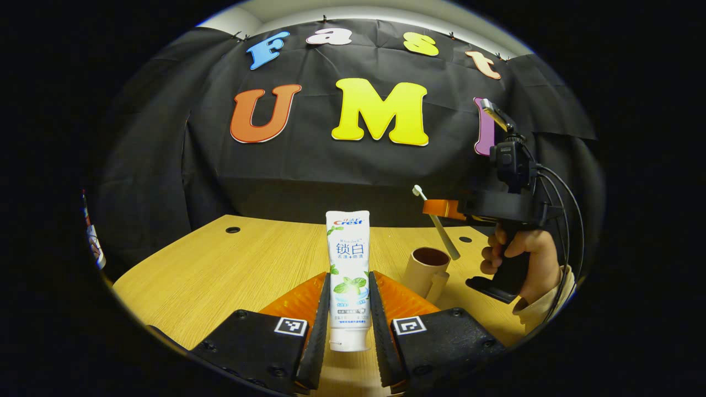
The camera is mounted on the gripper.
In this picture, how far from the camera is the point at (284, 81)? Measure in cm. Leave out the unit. 50.9
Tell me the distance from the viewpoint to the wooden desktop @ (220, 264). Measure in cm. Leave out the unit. 30.3
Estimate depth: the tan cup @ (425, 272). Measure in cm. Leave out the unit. 24.0
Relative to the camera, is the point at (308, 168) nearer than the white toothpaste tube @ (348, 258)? No.
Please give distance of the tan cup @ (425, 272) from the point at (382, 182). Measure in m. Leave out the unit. 0.413
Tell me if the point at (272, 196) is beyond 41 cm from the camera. Yes.
